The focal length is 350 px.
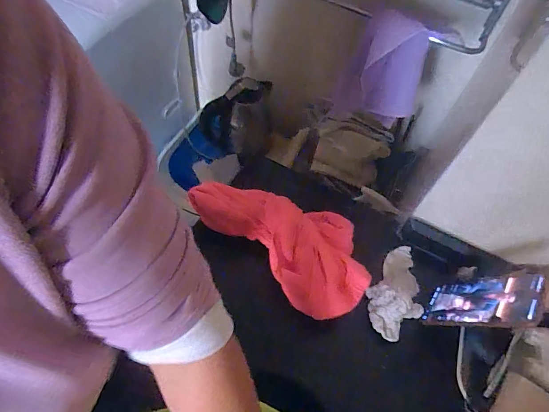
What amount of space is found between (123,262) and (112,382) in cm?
27.4

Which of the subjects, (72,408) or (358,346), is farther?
(358,346)

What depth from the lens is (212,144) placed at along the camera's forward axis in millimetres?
1030

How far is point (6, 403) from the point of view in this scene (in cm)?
20.2

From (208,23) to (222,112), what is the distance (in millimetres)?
245

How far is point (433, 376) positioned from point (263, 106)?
2.308 feet

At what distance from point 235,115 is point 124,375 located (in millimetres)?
711

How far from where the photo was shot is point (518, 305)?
0.41 meters

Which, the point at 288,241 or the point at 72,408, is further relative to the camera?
the point at 288,241

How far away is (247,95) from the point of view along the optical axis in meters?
0.91

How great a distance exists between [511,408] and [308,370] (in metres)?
0.25

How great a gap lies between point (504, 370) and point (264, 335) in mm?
312

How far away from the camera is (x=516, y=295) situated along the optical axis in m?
0.42

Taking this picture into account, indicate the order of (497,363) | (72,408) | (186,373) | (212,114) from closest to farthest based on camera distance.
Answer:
(72,408) → (186,373) → (497,363) → (212,114)

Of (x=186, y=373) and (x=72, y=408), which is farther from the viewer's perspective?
(x=186, y=373)

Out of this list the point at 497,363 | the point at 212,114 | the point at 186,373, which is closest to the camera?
the point at 186,373

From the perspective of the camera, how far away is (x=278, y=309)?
1.674 feet

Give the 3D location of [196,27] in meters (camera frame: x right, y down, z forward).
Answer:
(-0.220, -0.500, 0.984)

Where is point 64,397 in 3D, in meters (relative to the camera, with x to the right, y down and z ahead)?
(-0.141, 0.129, 0.236)

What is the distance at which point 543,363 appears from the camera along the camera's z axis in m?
0.44

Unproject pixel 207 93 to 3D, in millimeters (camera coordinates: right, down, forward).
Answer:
(-209, -354, 1099)

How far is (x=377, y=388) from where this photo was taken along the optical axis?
45.5 cm

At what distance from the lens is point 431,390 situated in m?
0.45
